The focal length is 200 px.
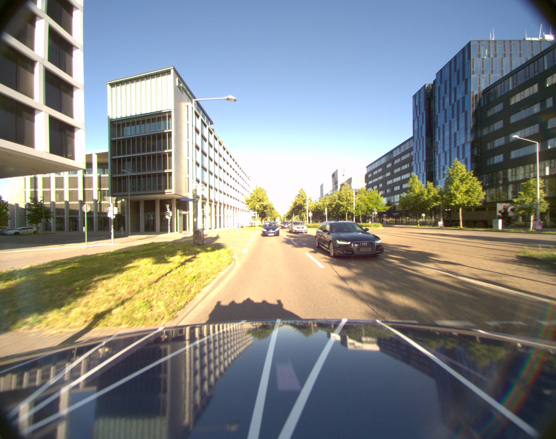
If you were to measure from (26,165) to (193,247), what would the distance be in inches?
597

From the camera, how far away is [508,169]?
36.5 m

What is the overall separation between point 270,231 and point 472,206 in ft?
115

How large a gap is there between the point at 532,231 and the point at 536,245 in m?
20.1

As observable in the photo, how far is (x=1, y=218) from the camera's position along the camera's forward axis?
41092mm

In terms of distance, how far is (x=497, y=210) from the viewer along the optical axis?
2822 centimetres

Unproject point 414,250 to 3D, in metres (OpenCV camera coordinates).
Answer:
(6.79, 1.45, 9.77)

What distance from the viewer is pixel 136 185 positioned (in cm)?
3524

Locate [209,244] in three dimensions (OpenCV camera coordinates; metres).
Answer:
(-5.40, 1.80, 15.09)

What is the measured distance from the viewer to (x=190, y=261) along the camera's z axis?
8.11m

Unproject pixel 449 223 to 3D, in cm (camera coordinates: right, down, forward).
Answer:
(3150, 33, 3601)

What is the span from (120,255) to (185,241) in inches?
282

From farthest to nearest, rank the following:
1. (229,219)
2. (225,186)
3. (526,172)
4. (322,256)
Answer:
(229,219) → (225,186) → (526,172) → (322,256)

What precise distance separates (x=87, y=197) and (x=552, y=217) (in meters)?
103

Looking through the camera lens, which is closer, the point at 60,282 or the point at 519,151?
the point at 60,282

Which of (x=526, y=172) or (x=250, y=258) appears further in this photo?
(x=526, y=172)

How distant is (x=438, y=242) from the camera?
12616 millimetres

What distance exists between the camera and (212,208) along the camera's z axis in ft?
161

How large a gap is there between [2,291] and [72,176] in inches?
2613

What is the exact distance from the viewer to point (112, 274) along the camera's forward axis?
253 inches

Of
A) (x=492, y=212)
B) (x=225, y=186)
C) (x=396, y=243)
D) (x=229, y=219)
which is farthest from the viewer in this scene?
(x=229, y=219)

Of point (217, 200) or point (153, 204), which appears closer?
point (153, 204)

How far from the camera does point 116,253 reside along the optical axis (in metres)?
12.2
